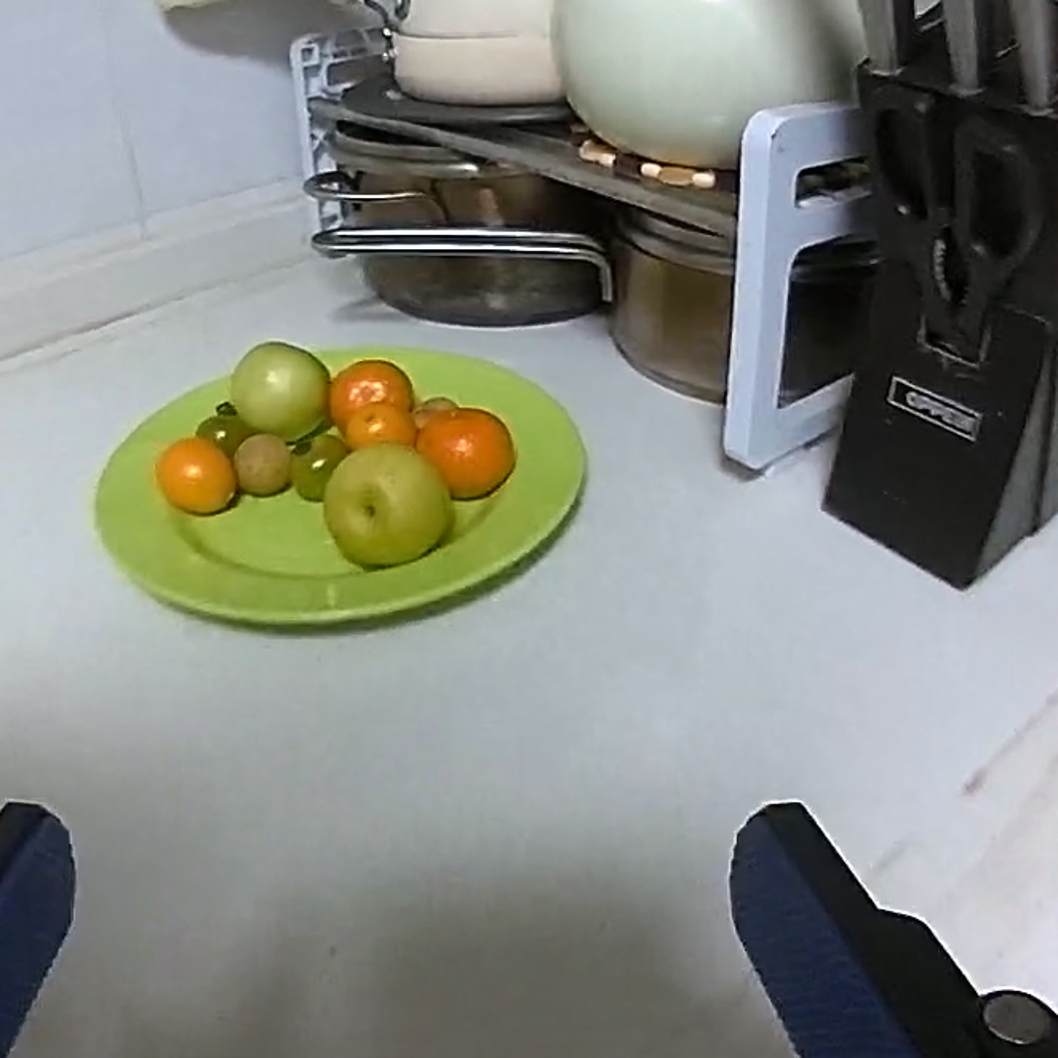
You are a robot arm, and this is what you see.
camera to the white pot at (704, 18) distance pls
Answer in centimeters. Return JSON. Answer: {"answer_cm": 35.3}
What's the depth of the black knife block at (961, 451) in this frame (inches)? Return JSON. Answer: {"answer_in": 13.6}
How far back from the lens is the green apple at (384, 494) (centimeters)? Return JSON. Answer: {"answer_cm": 37.7}
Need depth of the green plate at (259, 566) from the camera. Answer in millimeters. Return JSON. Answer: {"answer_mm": 409}
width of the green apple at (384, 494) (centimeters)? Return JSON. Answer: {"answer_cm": 4.9}
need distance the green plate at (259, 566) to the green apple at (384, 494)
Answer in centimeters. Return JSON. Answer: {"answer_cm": 6.8}
